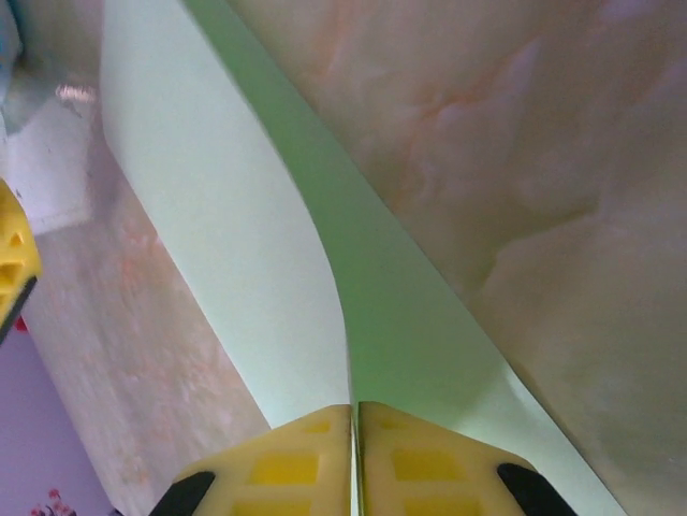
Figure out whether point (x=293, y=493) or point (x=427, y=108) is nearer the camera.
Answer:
point (x=293, y=493)
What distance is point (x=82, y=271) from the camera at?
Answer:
28.7 centimetres
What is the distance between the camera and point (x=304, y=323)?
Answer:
12.9 centimetres
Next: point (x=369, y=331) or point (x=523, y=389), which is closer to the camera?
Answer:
point (x=523, y=389)
